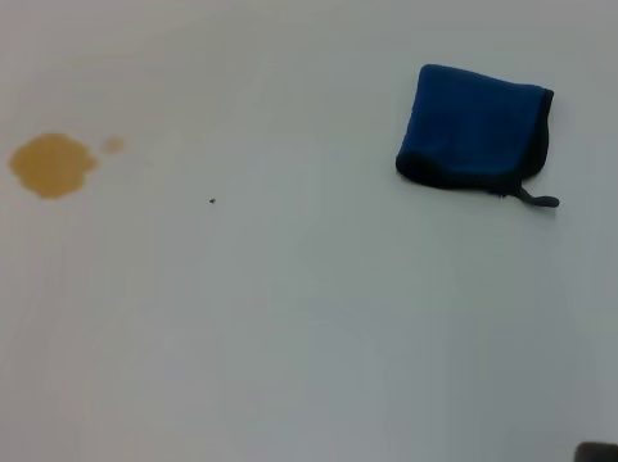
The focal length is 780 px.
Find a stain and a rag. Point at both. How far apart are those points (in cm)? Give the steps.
Stain: pixel (52, 166), depth ≈ 59.9 cm
Rag: pixel (474, 128), depth ≈ 61.4 cm
Difference across the image ≈ 32.4 cm
Depth difference = 61.4 - 59.9 = 1.5 cm
Total distance = sqrt(difference across the image^2 + depth difference^2) = sqrt(32.4^2 + 1.5^2) = 32.4 cm
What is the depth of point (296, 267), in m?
0.554
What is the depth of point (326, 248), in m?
0.564
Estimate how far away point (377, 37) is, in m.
0.684
